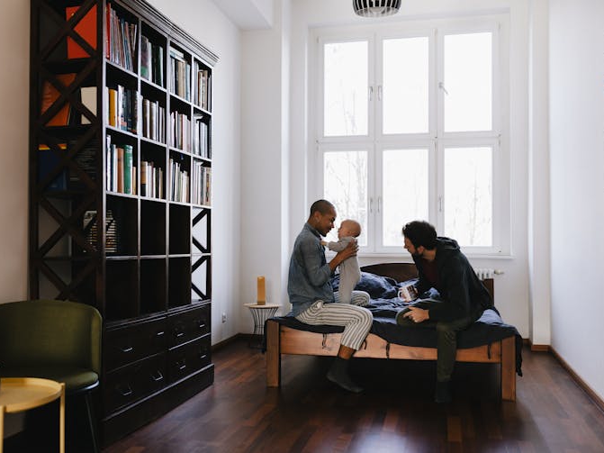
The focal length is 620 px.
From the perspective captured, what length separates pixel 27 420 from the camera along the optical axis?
3.09m

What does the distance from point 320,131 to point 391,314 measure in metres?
2.94

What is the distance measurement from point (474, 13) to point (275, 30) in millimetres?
2046

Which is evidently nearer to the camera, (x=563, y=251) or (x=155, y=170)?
(x=155, y=170)

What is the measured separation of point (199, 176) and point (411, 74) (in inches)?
124

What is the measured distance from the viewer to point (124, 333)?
3281 mm

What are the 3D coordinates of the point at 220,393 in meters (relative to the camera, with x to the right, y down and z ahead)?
(-0.54, 1.11, 4.15)

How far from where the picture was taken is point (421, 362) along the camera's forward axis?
17.3 feet

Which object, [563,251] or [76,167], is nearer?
[76,167]

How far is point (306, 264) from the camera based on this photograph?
424 centimetres

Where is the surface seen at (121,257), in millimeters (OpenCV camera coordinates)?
(-961, 163, 3283)

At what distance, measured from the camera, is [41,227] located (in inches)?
127

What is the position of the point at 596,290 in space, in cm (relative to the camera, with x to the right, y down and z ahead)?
(188, 41, 403)

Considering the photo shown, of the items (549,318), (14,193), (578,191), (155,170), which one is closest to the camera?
(14,193)

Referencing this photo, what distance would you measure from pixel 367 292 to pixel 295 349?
1.37m

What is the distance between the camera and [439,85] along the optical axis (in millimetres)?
6513

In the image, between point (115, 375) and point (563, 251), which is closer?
point (115, 375)

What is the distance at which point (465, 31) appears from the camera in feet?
21.3

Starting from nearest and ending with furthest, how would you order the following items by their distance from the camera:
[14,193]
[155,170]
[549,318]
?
[14,193], [155,170], [549,318]

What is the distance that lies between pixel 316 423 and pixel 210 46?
11.5 ft

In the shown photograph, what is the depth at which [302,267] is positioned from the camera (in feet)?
14.0

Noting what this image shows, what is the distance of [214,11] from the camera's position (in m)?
5.64

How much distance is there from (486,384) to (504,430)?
1113 mm
